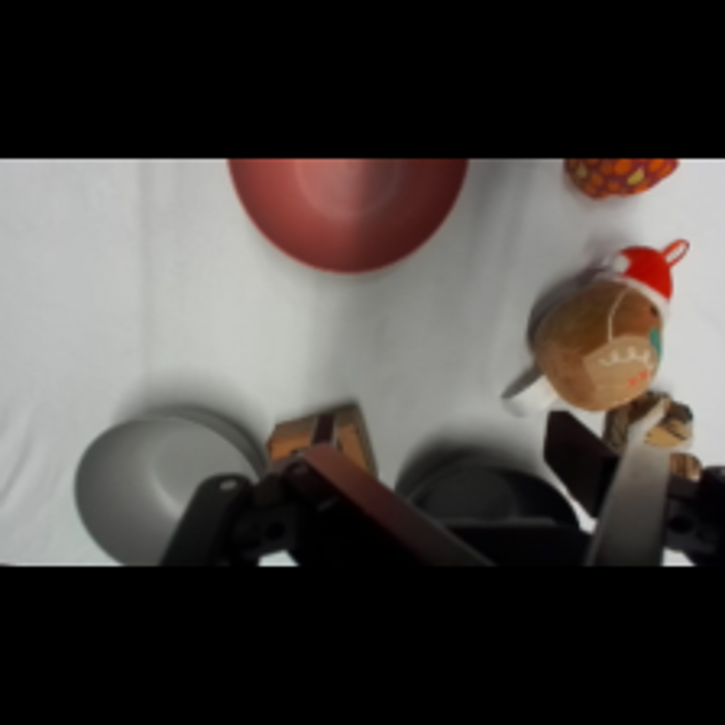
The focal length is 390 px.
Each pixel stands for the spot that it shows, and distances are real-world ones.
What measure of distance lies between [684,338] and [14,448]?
0.675 metres

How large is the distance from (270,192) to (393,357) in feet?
0.585

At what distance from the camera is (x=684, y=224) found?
1.122 ft

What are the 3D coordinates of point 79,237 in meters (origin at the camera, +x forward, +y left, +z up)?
(0.349, 0.254, 0.116)

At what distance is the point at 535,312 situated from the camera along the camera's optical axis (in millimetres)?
363

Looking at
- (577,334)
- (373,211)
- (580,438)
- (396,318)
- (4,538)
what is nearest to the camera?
(580,438)

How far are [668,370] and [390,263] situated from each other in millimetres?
296

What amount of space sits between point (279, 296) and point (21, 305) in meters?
0.243

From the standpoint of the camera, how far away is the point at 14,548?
44.0 centimetres

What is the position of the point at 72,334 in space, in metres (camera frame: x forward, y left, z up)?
(0.373, 0.278, 0.031)

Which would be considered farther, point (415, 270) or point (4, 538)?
point (4, 538)

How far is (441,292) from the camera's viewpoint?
14.15 inches

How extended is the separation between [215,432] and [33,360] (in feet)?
0.644

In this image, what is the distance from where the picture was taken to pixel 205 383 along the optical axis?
386 millimetres

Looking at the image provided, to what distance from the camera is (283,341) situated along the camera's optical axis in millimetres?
373

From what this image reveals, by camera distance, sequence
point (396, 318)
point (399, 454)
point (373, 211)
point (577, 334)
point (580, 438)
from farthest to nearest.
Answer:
point (399, 454) → point (396, 318) → point (373, 211) → point (577, 334) → point (580, 438)

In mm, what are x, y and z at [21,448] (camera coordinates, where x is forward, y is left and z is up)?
(406, 356, -84)

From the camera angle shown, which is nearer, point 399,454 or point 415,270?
point 415,270

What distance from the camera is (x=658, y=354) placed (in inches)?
11.78

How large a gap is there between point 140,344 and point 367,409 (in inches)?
8.95

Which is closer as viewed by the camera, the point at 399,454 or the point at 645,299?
the point at 645,299

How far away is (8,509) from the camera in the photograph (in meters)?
0.427

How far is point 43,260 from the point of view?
355 millimetres
